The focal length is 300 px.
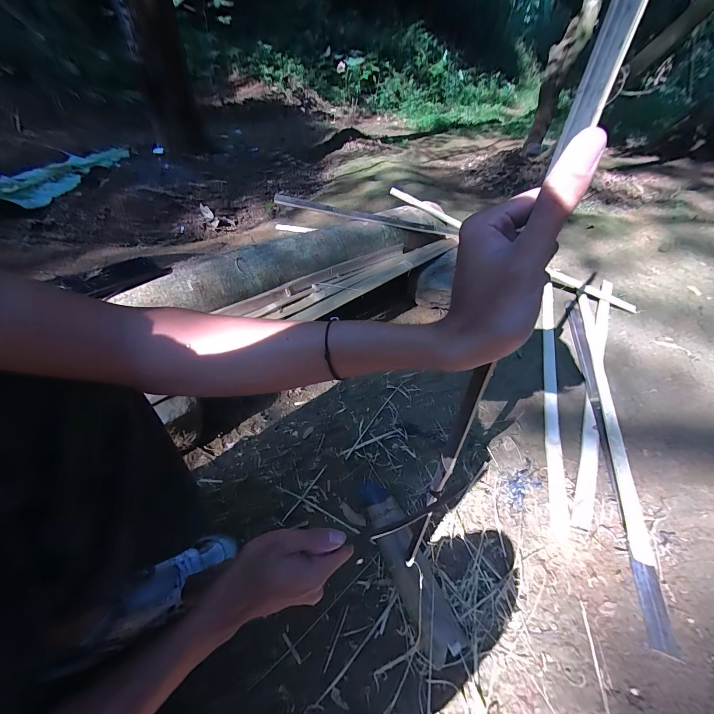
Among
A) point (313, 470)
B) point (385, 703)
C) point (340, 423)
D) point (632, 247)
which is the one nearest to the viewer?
point (385, 703)

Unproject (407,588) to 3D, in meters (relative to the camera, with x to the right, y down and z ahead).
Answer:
(0.079, 0.362, 0.476)

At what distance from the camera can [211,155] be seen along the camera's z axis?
2067 millimetres

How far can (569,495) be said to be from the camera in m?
0.607

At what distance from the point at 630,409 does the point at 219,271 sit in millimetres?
1028

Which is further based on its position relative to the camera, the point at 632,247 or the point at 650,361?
the point at 632,247

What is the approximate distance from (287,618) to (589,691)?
442mm

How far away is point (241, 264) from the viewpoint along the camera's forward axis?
0.703 meters

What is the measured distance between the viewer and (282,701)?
416 mm

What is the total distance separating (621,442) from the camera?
2.152ft

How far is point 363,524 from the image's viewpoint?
0.564 m

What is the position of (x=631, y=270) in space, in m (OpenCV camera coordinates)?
(1.133, -0.358, 1.253)

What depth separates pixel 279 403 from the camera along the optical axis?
750 millimetres

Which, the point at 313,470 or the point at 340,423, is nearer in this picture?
the point at 313,470

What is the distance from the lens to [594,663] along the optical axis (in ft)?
1.466

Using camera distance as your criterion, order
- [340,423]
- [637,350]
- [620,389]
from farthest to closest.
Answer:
[637,350] → [620,389] → [340,423]

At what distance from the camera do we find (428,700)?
0.416 metres

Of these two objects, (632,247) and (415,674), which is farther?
(632,247)

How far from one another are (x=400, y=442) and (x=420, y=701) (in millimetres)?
385

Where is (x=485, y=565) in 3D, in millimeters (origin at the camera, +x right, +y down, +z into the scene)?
(222, 361, 525)

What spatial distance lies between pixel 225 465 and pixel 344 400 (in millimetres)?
301

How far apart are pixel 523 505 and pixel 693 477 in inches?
14.71

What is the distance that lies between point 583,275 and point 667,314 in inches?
11.89
